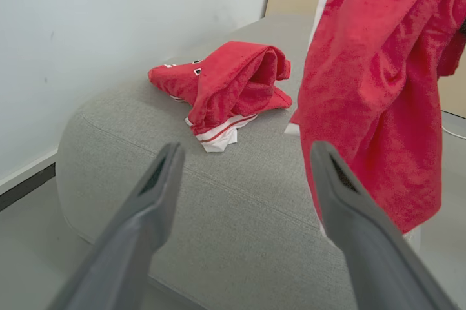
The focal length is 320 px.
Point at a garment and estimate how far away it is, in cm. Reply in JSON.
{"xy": [223, 82], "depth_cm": 39.1}
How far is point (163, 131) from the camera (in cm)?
45.6
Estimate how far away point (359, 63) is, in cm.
20.9
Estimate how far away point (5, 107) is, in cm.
60.6
